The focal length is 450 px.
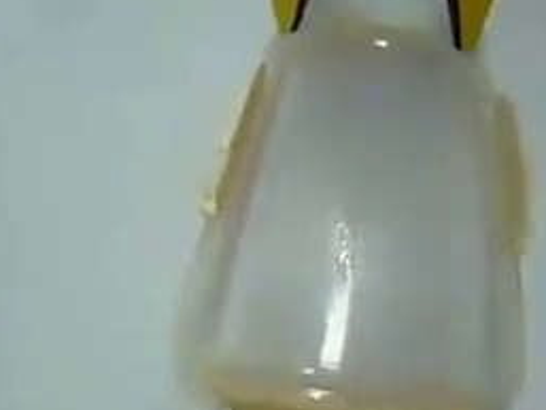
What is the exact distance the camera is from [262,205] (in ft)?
0.553

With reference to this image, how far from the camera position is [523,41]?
0.216 meters

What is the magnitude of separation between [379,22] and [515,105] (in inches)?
3.53

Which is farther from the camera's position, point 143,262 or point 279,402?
point 143,262

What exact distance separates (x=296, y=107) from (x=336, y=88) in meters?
0.022

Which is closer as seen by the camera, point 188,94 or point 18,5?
point 188,94

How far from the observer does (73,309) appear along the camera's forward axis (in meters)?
0.154

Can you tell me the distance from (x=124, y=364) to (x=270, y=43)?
17.0 cm

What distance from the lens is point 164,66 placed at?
22.8 cm

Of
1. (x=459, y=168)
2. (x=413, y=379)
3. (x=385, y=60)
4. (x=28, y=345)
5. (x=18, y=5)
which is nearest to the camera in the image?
(x=413, y=379)

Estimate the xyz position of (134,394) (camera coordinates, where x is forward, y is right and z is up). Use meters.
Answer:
(0.133, -0.047, -0.060)

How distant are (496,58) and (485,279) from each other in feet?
0.432

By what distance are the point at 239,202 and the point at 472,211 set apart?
0.288 feet

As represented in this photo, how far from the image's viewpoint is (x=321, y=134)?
18.6 centimetres

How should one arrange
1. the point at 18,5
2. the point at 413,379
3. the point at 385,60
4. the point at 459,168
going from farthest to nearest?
the point at 18,5, the point at 385,60, the point at 459,168, the point at 413,379

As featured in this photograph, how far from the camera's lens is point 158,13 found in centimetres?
26.5

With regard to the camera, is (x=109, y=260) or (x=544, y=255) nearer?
(x=544, y=255)

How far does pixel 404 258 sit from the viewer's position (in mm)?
148

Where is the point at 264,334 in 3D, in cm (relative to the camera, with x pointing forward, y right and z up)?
(13.9, -0.3, -4.1)

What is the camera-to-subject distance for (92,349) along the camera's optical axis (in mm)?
144

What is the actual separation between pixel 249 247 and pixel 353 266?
0.122ft

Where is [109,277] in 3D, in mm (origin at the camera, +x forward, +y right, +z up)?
(159, -62, -26)

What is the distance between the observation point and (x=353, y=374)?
0.127m
